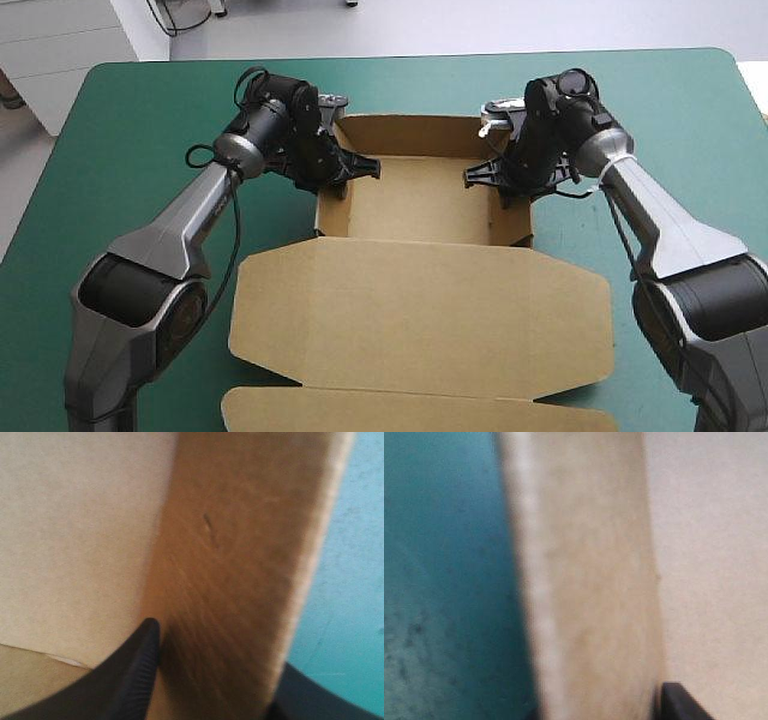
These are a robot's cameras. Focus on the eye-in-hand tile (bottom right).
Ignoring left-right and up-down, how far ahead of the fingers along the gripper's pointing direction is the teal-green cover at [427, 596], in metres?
0.065 m

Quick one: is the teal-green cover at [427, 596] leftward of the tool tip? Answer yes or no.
yes

